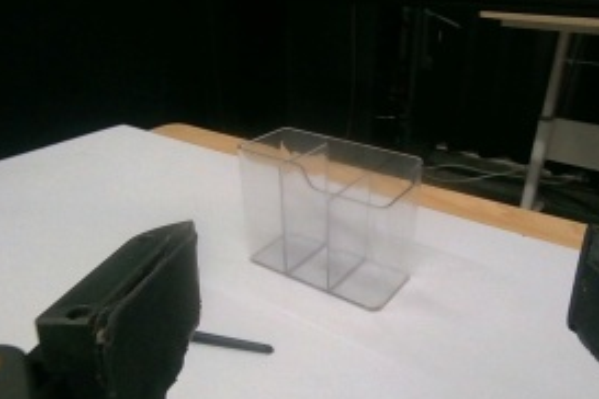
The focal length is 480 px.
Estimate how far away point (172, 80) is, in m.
1.479
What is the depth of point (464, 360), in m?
0.306
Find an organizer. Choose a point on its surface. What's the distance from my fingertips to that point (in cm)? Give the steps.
Where the fingertips would meet: at (374, 255), depth: about 11.2 cm
Organizer: at (332, 246), depth: about 34.4 cm
Ahead = object depth - fingertip depth = 34.4 - 11.2 = 23.2 cm
Right of the fingertips: about -1.2 cm
Down from the fingertips: about 0.7 cm
Distance = sqrt(ahead^2 + right^2 + down^2) = sqrt(23.2^2 + (-1.2)^2 + 0.7^2) = 23.2 cm
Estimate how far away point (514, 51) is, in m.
1.989
